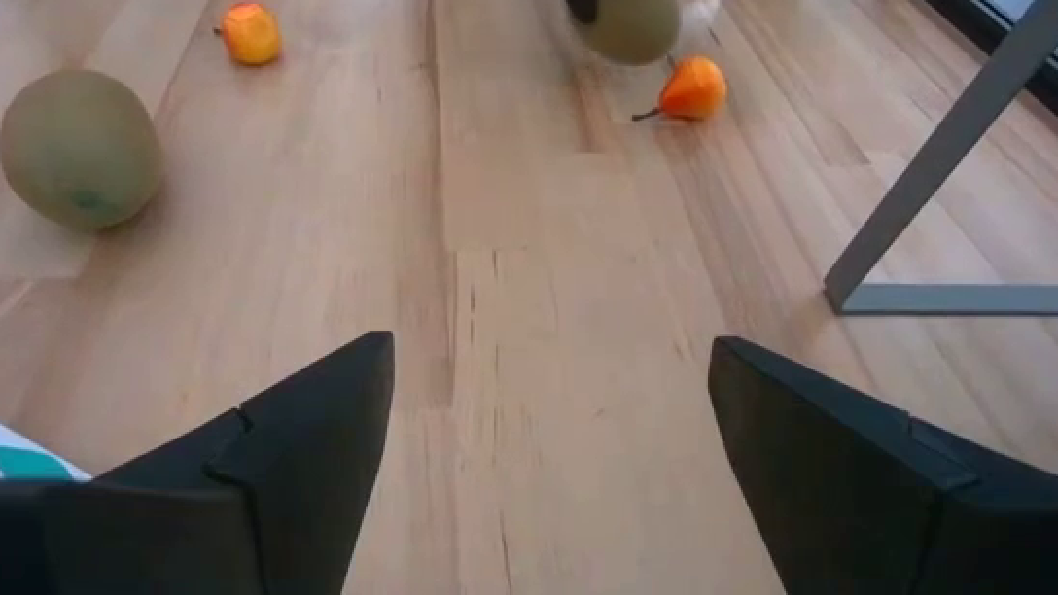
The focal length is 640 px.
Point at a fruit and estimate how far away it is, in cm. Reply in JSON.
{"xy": [76, 140], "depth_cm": 22.7}
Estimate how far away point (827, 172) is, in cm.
33.1
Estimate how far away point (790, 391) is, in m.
0.084
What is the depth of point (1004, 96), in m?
0.185
